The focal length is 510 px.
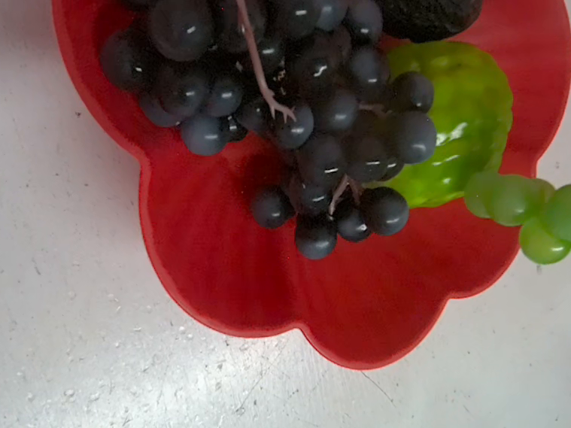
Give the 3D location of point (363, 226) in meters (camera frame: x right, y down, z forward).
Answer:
(0.031, 0.005, 0.205)

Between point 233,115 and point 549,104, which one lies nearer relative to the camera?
point 233,115

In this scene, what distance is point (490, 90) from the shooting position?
0.706 feet

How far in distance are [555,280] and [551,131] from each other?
0.153 metres

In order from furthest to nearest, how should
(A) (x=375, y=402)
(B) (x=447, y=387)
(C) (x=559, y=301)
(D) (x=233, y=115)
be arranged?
(C) (x=559, y=301) → (B) (x=447, y=387) → (A) (x=375, y=402) → (D) (x=233, y=115)

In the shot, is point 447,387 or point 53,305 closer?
point 53,305

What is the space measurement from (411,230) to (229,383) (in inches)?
4.76

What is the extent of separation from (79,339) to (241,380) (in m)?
0.082

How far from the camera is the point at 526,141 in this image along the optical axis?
0.276 m

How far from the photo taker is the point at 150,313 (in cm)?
22.1

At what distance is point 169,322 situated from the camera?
226mm

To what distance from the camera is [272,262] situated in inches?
8.80

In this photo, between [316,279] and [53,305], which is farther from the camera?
[316,279]

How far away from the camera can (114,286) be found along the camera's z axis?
211 millimetres

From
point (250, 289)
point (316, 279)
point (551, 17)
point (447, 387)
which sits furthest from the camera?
point (447, 387)

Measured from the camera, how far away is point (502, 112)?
21.9cm

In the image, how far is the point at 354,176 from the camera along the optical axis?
19.0 centimetres

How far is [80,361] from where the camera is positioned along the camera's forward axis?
20.6 cm

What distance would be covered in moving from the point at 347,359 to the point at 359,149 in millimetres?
85

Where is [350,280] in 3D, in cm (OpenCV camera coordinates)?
(3.1, 3.1, 24.6)

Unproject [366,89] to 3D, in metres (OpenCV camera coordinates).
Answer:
(0.030, -0.043, 0.191)

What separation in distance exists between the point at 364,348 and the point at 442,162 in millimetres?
83

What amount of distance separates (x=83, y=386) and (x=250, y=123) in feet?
0.411
